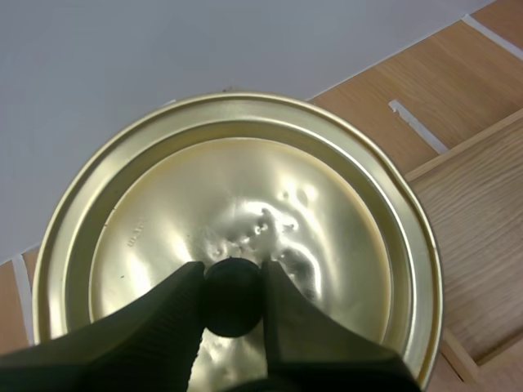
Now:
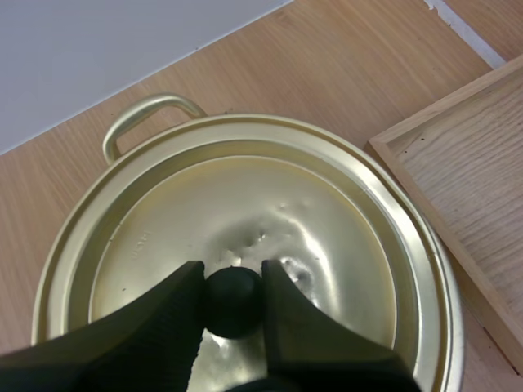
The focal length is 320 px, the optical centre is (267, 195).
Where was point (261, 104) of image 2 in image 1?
hidden
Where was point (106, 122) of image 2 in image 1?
hidden
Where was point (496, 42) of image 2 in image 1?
[441, 135]
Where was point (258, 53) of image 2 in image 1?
hidden
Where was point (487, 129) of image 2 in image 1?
[434, 198]
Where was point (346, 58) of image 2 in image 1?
hidden
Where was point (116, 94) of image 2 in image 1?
hidden
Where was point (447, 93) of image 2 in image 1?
[407, 171]
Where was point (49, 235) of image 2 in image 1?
hidden
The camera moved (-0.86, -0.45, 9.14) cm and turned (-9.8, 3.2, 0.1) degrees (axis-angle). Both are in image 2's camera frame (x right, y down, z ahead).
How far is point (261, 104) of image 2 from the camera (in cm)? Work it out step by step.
In image 1: hidden, so can't triangulate
Depth by eye ≈ 24.6 cm
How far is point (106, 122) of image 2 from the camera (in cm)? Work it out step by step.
In image 1: hidden, so can't triangulate
Depth by eye ≈ 25.2 cm
